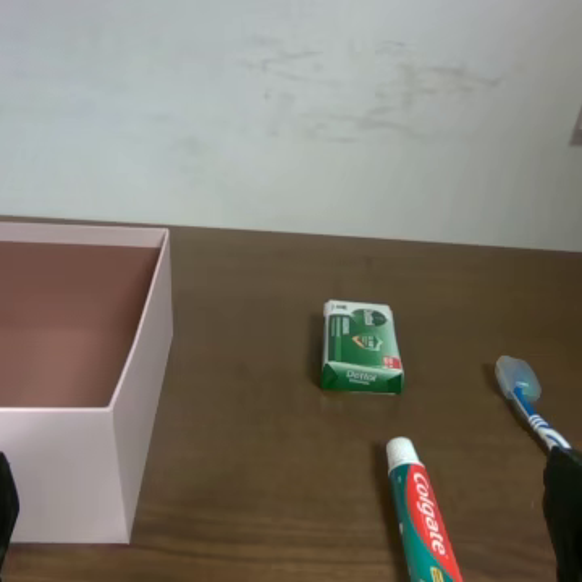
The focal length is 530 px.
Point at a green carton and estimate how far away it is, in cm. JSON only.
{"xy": [362, 369], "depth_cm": 36.5}
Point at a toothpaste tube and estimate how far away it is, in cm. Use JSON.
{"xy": [424, 535], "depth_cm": 25.7}
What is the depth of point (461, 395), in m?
0.38
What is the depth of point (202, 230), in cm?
62.2
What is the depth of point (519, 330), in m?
0.47
